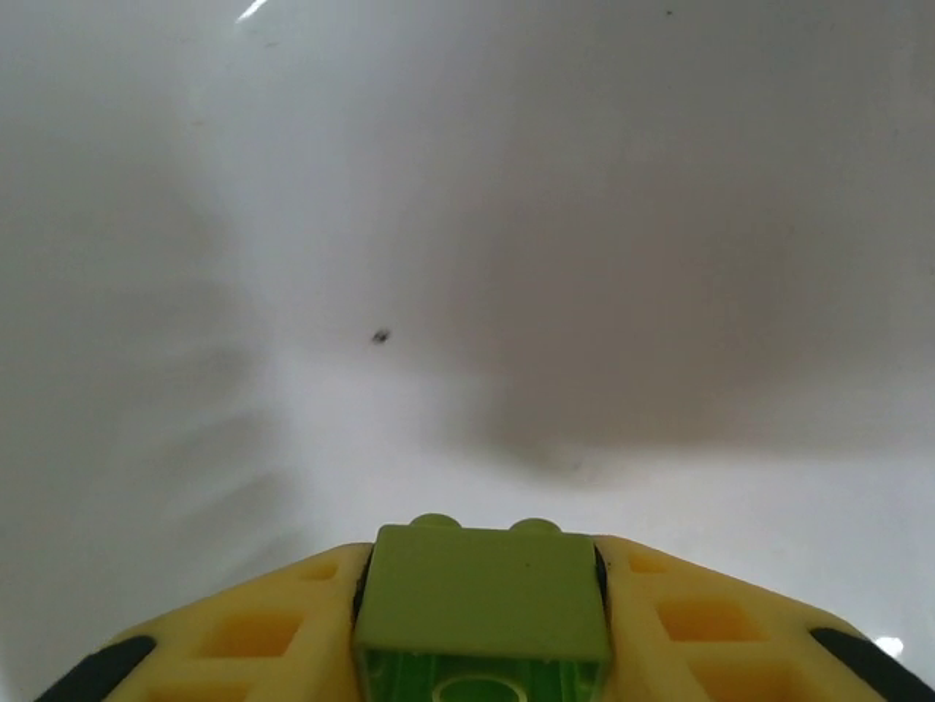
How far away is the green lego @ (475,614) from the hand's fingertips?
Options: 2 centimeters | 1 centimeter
2 centimeters
